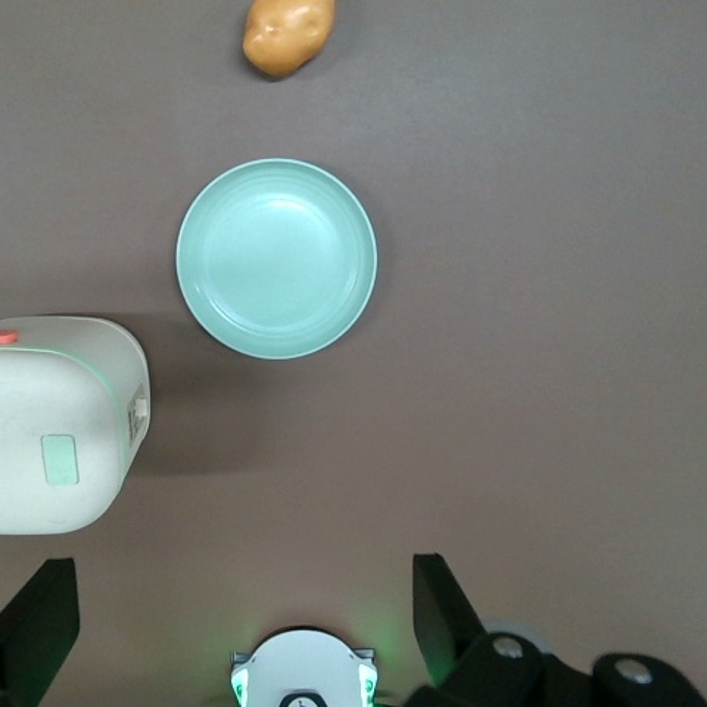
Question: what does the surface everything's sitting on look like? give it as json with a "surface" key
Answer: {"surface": "plain, smooth grey-brown surface"}

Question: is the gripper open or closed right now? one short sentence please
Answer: the gripper is open.

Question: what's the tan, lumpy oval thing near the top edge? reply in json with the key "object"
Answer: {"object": "potato"}

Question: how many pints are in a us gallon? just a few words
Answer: eight pints

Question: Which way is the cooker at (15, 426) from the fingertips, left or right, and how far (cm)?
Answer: 20.5 cm left.

